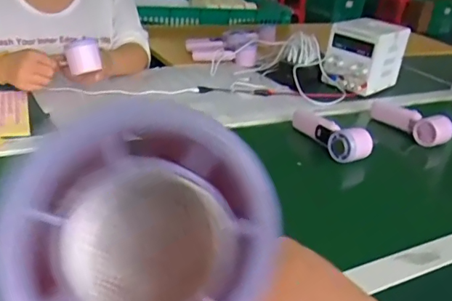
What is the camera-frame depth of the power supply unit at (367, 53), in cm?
122.8
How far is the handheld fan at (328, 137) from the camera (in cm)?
89.3
